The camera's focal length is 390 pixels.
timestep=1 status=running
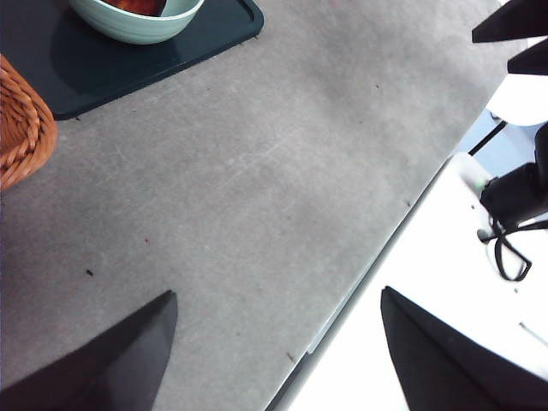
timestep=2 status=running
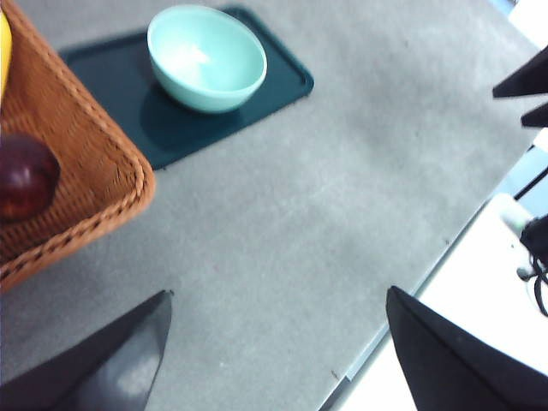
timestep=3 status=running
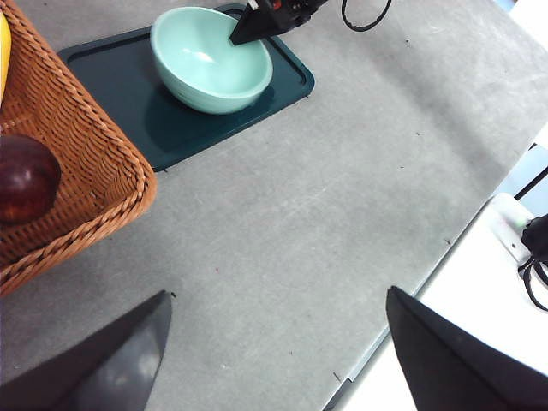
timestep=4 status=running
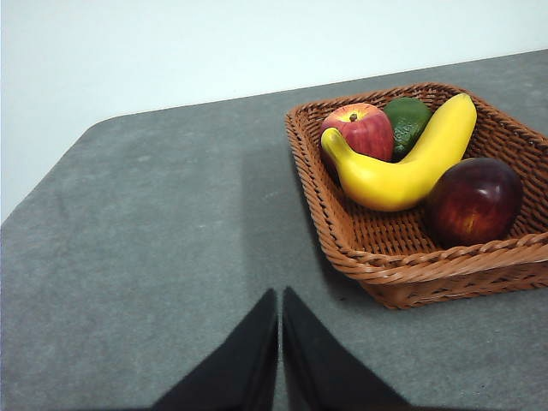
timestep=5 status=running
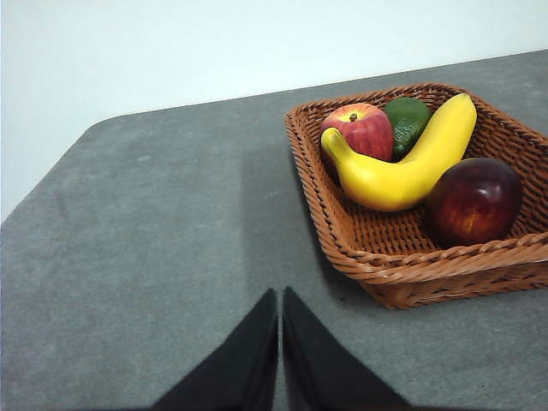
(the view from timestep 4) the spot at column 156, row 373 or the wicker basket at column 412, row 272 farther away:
the spot at column 156, row 373
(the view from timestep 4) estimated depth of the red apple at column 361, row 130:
33.9 cm
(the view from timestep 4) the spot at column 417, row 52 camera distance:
69.6 cm
